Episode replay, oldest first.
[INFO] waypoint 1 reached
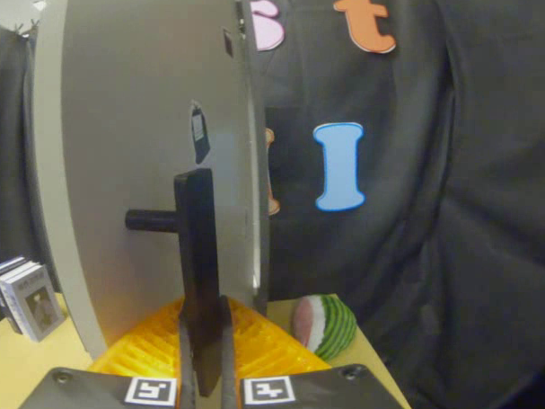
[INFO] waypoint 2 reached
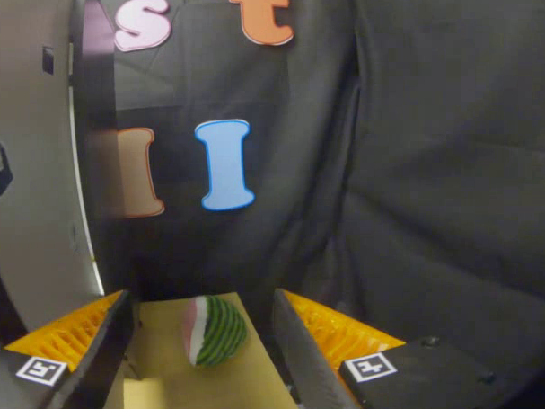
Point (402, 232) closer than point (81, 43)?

no

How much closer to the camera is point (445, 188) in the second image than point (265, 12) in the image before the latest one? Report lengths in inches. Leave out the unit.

6.4

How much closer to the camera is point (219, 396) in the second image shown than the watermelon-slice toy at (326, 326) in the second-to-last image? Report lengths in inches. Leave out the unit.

6.1

